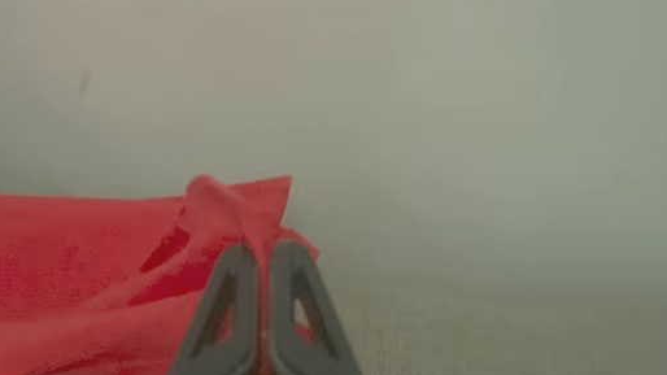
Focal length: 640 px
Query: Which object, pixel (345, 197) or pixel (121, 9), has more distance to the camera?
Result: Pixel (345, 197) sits farther back.
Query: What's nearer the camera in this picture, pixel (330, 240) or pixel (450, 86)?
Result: Pixel (450, 86), I think.
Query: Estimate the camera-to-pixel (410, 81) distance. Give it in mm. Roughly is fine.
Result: 331 mm.
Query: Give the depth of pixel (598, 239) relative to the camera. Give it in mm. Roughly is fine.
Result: Maybe 371 mm.
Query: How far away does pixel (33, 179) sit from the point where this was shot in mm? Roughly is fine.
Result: That's 390 mm.
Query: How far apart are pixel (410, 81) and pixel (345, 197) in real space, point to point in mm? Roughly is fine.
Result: About 80 mm.
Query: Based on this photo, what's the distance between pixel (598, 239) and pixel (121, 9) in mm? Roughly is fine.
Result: Straight line: 288 mm.
